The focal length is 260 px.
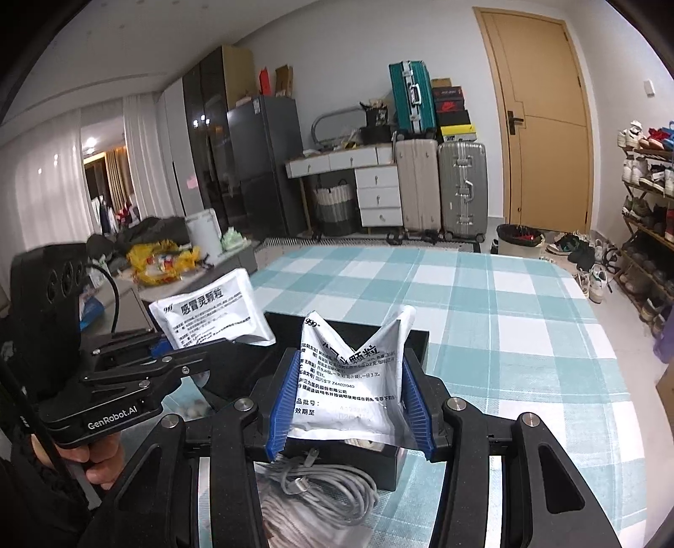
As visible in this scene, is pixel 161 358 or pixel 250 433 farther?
pixel 161 358

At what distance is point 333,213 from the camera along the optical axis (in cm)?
208.1

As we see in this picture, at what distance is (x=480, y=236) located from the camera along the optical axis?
66.86 inches

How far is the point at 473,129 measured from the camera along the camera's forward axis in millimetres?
1415

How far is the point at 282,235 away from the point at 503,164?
2129mm

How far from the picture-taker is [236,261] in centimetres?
109.7

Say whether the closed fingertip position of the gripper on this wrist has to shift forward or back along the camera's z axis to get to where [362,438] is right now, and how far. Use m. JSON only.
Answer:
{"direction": "back", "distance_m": 0.028}

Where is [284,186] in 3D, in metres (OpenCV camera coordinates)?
(-0.580, -0.952, 2.156)

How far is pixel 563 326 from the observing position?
0.27m

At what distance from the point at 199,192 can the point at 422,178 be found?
257.3 cm

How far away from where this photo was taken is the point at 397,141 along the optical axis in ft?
5.29

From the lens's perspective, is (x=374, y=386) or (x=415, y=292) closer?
(x=374, y=386)

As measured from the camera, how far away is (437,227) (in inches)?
71.91

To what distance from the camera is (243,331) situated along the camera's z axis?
173 mm

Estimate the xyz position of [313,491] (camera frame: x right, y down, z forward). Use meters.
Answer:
(-0.025, 0.143, 0.143)

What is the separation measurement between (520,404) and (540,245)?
3.422 feet

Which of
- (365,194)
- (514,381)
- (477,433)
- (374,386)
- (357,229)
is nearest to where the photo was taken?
(477,433)

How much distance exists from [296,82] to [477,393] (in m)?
2.86

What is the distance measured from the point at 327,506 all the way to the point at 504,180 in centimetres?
242.3

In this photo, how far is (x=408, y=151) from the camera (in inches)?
63.30

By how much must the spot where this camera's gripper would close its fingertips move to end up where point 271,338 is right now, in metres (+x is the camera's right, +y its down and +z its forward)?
(-0.061, 0.000, 0.063)

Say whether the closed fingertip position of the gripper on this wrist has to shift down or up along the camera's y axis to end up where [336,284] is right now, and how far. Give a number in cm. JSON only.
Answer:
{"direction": "up", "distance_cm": 5.0}

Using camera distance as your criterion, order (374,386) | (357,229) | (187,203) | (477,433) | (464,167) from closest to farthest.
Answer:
(477,433)
(374,386)
(464,167)
(357,229)
(187,203)

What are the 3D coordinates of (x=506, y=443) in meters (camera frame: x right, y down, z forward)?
(0.052, 0.050, 0.063)

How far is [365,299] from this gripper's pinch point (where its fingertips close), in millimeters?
285

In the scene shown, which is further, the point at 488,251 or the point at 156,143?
the point at 156,143

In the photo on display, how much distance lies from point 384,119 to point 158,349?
2.01 m
